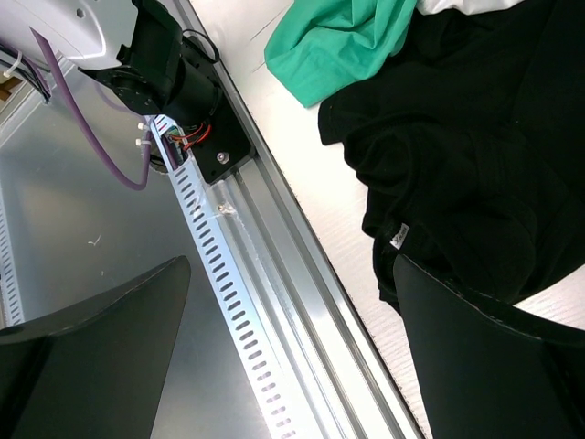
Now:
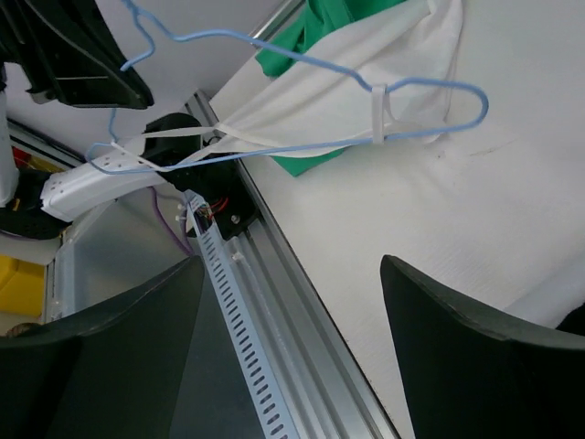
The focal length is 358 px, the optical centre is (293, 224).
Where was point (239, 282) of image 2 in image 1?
[229, 242]
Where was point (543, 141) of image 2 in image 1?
out of view
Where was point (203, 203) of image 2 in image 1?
[174, 125]
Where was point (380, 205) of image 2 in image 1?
hidden
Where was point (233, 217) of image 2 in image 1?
[220, 155]
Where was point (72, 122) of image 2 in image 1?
out of view
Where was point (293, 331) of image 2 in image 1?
[304, 315]
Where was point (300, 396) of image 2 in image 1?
[312, 391]
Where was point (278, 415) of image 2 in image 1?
[284, 408]
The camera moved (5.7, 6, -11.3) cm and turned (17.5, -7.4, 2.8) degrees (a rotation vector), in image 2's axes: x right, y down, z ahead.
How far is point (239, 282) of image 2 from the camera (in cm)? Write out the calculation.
In image 1: (229, 242)
Lens distortion: small
With the camera's turn undone = (229, 242) rotated by (-17.5, 7.4, -2.8) degrees = (277, 358)
Parallax in y = 358 - 282 = 76 px
Pixels from centre = 358 - 224 = 134 px
Depth = (focal length * move down - pixels from centre * move ahead) / parallax = (358 * 6 - 134 * (-11.3)) / 76 = (2148 - (-1514.2)) / 76 = 3662.2 / 76 = 48.2 cm
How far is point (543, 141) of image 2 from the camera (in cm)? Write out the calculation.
In image 1: out of view, so can't triangulate
Depth: about 33.3 cm
